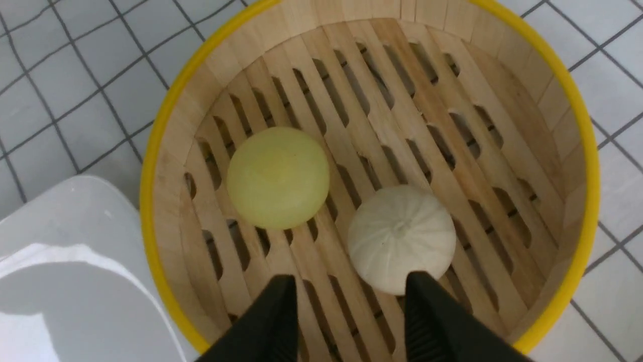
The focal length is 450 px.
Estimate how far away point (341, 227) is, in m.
0.26
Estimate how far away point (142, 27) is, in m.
0.36
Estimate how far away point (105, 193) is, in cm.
28.9
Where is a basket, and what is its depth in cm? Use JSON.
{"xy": [425, 86], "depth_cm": 28.0}
